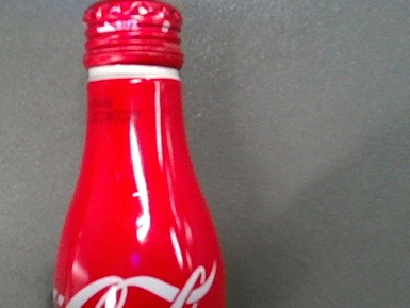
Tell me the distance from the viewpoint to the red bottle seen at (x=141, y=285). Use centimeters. About 9.8 centimeters from the camera.
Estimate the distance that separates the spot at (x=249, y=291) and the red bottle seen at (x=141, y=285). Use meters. My estimate is 0.065 meters.
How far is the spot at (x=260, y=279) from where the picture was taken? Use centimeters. It's roughly 15.2 centimeters from the lens.
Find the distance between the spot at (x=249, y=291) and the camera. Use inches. About 6.0 inches from the camera.
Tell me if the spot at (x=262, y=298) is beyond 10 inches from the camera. Nope
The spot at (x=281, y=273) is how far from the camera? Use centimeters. It's 15.2 centimeters away.
